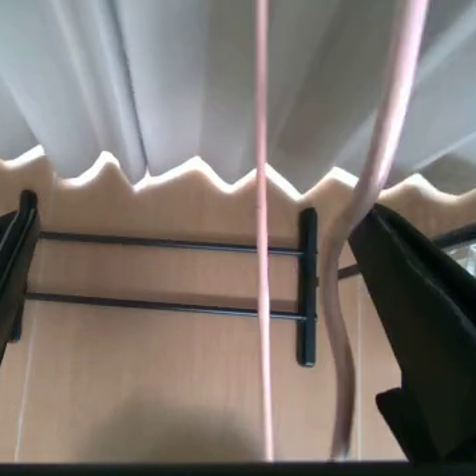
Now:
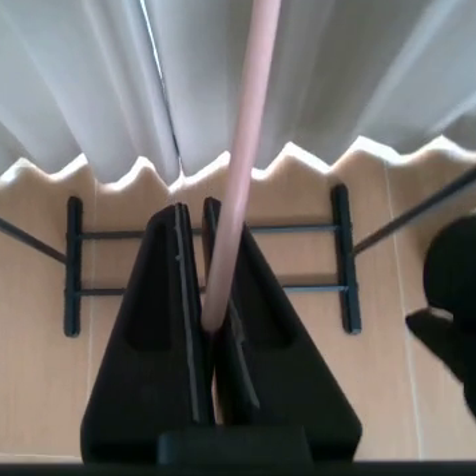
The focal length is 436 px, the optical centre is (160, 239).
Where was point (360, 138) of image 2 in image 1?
[335, 168]
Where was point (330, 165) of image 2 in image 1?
[304, 189]
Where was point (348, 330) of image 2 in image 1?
[301, 362]
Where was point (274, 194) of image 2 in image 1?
[241, 211]
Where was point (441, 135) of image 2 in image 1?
[418, 174]
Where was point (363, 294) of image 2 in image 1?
[321, 327]
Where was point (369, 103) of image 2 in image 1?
[351, 134]
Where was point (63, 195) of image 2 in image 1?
[16, 187]
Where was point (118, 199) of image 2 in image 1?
[77, 196]
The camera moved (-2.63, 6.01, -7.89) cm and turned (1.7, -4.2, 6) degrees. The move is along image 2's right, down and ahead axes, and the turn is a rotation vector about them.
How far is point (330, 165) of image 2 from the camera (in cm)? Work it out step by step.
In image 1: (304, 189)
Lens distortion: small
With the camera's turn undone = (304, 189) rotated by (-1.7, 4.2, -6) degrees = (334, 184)
Shift in y = 184 - 165 = 19 px
Pixels from centre = 184 - 239 = -55 px
Depth = (focal length * move down - pixels from centre * move ahead) / shift = (436 * 6.01 - (-55) * (-7.89)) / 19 = (2620.36 - 433.95) / 19 = 2186.41 / 19 = 115.1 cm
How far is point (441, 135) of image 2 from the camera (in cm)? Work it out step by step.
In image 1: (418, 174)
Lens distortion: too large to triangulate
Depth ≈ 99.0 cm
